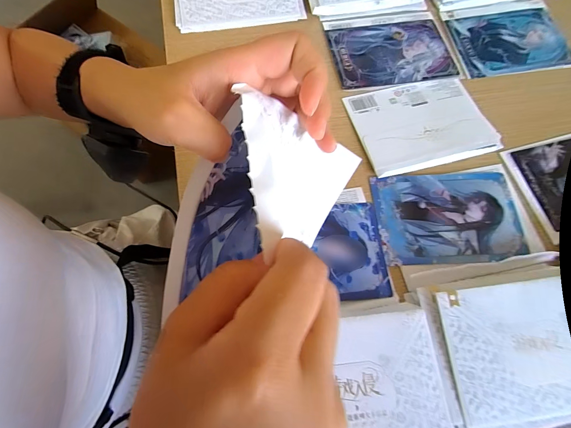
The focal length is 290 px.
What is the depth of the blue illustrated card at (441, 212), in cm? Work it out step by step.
Edges: (377, 223), (519, 214)
Real size ≈ 17.2 cm
Size in the image = √((519 − 377)² + (223 − 214)²) = 142 px
Depth = focal length × real size ÷ size in the image = 290 × 17.2 ÷ 142 = 35.1 cm
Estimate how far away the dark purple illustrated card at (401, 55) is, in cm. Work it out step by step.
Edges: (332, 60), (448, 49)
Real size ≈ 16.9 cm
Size in the image = √((448 − 332)² + (60 − 49)²) = 117 px
Depth = focal length × real size ÷ size in the image = 290 × 16.9 ÷ 117 = 41.9 cm
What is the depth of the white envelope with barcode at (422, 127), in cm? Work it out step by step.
Edges: (358, 139), (480, 111)
Real size ≈ 16.5 cm
Size in the image = √((480 − 358)² + (139 − 111)²) = 125 px
Depth = focal length × real size ÷ size in the image = 290 × 16.5 ÷ 125 = 38.3 cm
